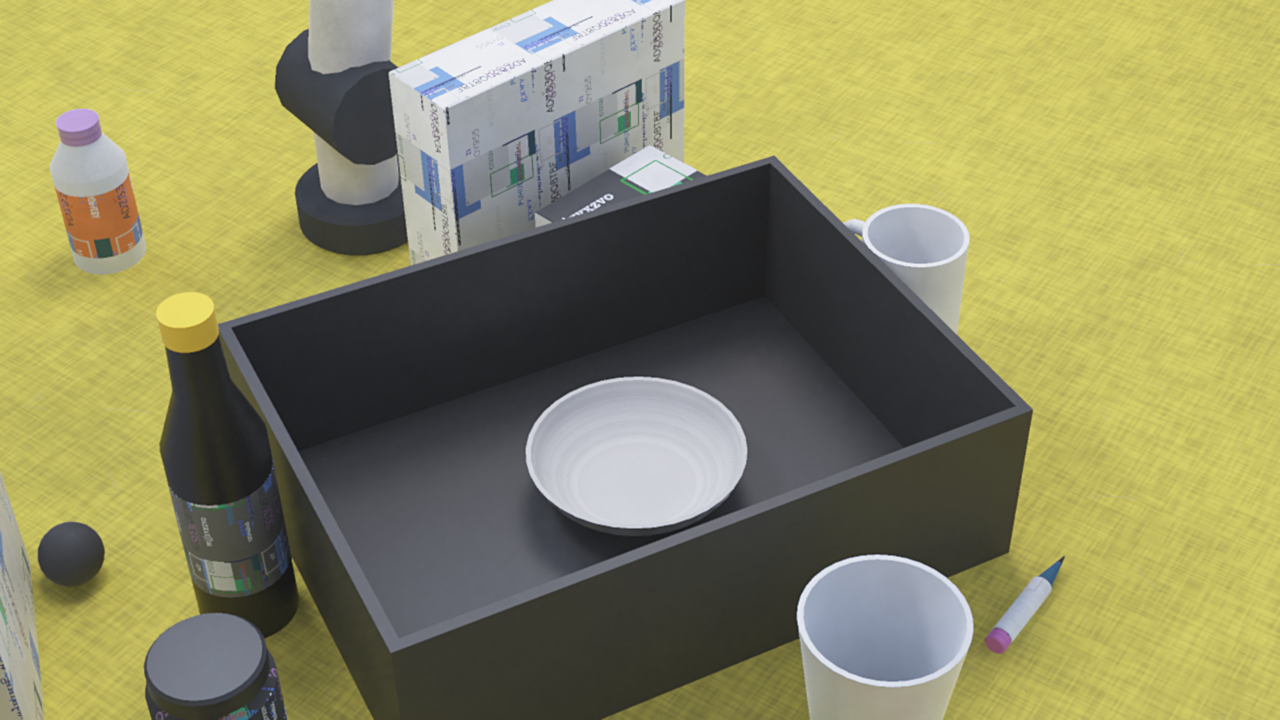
The box at pixel column 533, row 115 vs the bottle at pixel column 222, row 477: is the first one farther from the camera? Return a boolean.
True
What distance is the jar at pixel column 212, row 672 from the camera at?
36.2 in
is the spot at pixel column 402, row 384 closer than 100 in to the camera
Return a boolean.
True
Work out how far the spot at pixel column 738, row 79 is from the camera's viewpoint.
62.2 in
Please tell me the depth of the spot at pixel column 337, row 158 as seen from the camera.
53.5 in
